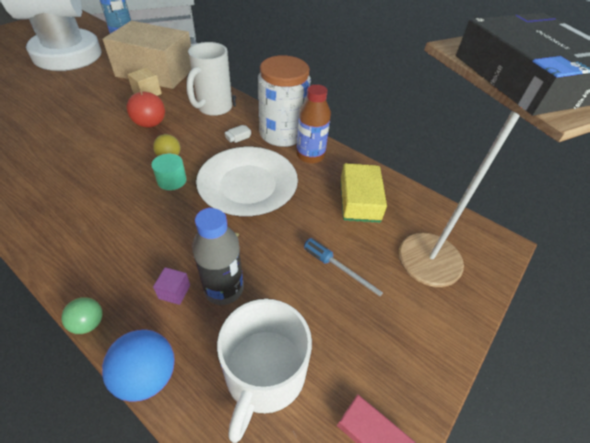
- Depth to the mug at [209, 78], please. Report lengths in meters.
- Roughly 0.659 metres
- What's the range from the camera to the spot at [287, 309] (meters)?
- Roughly 0.372 metres
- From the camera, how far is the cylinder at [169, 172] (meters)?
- Roughly 0.550 metres
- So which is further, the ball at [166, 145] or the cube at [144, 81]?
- The cube
